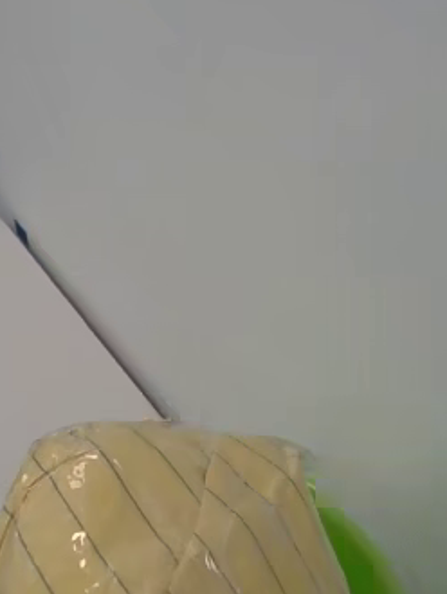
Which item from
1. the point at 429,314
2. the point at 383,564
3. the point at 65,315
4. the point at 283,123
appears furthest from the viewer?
the point at 65,315

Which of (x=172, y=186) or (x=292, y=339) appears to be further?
(x=172, y=186)

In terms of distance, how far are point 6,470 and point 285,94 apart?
1.129 ft

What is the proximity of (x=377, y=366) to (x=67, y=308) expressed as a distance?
0.370 metres

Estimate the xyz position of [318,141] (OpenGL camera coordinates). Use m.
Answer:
(0.038, 0.062, -0.304)

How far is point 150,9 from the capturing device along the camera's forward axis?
1.209 ft

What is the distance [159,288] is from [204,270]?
2.74 inches

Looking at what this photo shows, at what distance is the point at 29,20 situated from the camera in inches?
19.44

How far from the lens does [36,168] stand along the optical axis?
1.948ft

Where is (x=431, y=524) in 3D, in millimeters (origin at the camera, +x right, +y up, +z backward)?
(99, -108, -333)

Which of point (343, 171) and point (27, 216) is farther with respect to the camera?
point (27, 216)

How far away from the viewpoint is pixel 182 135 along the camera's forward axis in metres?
0.387

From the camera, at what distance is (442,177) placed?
10.17 inches

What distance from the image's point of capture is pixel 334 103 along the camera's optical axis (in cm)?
28.9

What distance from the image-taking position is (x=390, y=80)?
26.2cm

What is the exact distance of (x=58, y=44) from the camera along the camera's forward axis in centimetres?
47.0

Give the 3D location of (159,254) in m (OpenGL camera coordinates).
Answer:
(-0.042, 0.026, -0.464)

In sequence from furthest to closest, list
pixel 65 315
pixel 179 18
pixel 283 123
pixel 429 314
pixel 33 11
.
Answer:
pixel 65 315, pixel 33 11, pixel 179 18, pixel 283 123, pixel 429 314

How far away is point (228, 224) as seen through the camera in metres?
0.383

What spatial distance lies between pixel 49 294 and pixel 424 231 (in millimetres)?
435

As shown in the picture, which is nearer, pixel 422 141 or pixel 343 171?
pixel 422 141

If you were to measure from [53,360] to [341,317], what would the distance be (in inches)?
12.74

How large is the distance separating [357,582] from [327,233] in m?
0.148
